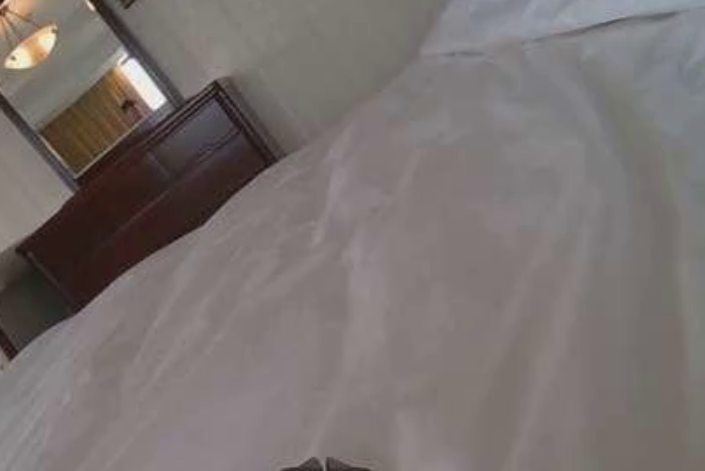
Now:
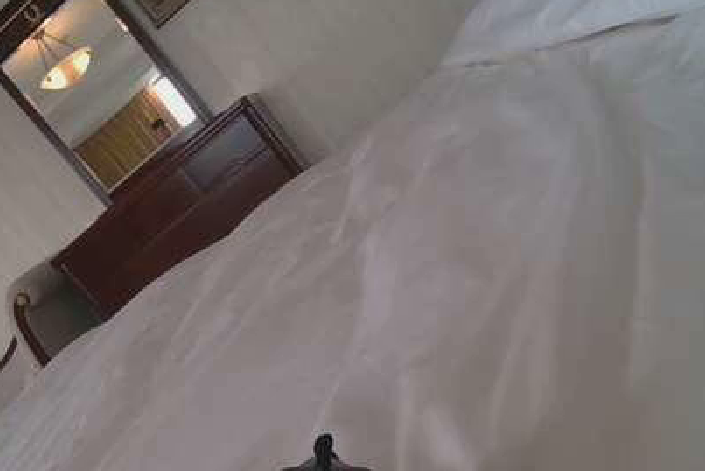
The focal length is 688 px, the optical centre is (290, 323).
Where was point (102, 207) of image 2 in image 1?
[68, 192]
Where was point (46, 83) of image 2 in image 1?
[10, 62]
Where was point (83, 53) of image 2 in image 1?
[47, 32]
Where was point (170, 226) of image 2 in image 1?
[139, 213]
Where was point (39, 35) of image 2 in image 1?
[2, 13]
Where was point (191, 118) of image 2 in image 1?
[161, 101]
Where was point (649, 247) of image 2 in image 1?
[696, 294]
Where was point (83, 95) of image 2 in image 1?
[48, 75]
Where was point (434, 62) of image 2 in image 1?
[408, 47]
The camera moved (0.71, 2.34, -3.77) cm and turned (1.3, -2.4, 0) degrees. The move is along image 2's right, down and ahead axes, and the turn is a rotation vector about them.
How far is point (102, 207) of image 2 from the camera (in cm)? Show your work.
Match in image 1: (68, 192)
Lens distortion: small
Corrected for the turn = (68, 192) rotated by (-1.3, 2.4, 0) degrees = (100, 210)
Shift in y = 210 - 207 = 3 px, too small to triangulate
Depth by eye ≈ 350.0 cm
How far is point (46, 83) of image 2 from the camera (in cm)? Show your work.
Match in image 1: (10, 62)
Lens distortion: small
Corrected for the turn = (10, 62) rotated by (-1.3, 2.4, 0) degrees = (45, 84)
Shift in x = 45 - 46 = -1 px, too small to triangulate
Depth by eye ≈ 329.5 cm
